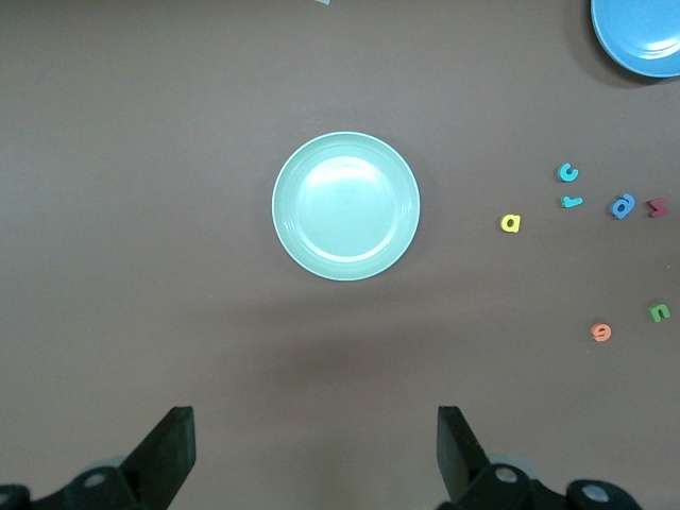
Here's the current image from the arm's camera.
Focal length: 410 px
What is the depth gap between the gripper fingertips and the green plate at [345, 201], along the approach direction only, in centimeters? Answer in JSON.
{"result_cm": 41.4}
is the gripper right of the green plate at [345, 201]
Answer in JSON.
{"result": false}
